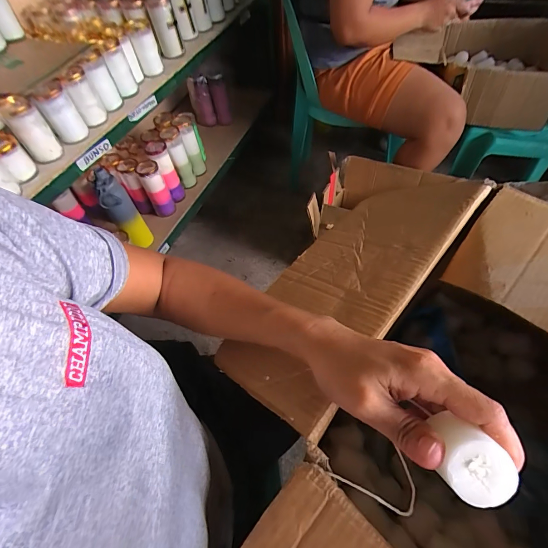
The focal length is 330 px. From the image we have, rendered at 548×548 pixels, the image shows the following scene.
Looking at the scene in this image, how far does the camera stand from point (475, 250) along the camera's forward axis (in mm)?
395

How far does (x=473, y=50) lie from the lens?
1123 mm

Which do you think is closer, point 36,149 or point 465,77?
point 36,149

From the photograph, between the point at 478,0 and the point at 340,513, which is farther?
the point at 478,0

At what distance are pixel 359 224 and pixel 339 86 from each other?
73.6cm

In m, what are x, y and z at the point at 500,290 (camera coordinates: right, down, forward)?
(0.249, 0.018, 0.366)

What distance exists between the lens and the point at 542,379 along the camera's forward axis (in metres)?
0.527

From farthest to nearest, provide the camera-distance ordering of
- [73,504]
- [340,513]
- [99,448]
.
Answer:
[340,513]
[99,448]
[73,504]

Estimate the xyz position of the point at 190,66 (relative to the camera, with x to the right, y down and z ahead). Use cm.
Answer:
(-26.2, -65.2, 104.7)

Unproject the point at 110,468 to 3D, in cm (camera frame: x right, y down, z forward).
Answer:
(-10.2, 12.1, 20.7)

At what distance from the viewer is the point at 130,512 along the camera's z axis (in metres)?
0.202

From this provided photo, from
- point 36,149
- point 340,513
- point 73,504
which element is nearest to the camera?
point 73,504

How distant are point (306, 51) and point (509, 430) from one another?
3.849 ft

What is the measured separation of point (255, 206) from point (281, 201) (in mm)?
121

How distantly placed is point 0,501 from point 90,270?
0.161m

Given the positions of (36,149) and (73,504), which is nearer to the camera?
(73,504)

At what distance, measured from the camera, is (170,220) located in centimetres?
122.2

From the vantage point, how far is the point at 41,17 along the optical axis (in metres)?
0.989

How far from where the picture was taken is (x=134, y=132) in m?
1.311

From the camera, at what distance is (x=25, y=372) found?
191mm

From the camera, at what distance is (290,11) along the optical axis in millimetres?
1029

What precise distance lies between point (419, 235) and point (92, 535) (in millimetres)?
392

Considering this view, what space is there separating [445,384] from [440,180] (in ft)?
2.953
